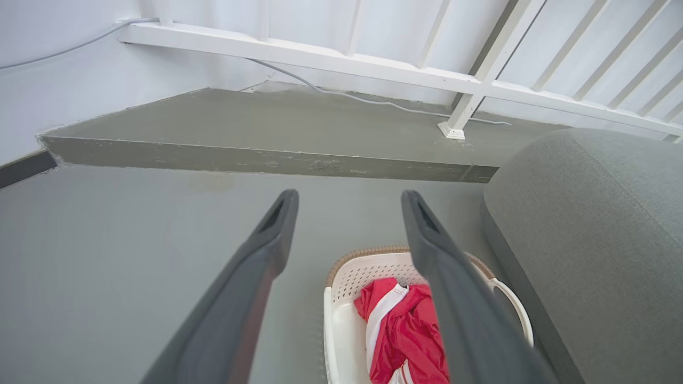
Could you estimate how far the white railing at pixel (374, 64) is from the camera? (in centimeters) Approximately 61.0 centimeters
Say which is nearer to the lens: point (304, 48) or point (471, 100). Point (304, 48)
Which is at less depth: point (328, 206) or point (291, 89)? Point (328, 206)
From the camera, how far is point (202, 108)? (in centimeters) Approximately 64.3 centimeters
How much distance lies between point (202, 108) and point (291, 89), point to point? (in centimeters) Approximately 26.9 centimeters
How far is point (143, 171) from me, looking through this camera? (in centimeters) Approximately 56.4 centimeters
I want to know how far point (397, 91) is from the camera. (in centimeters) Approximately 90.1 centimeters
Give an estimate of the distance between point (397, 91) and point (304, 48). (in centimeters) Approximately 42.7 centimeters
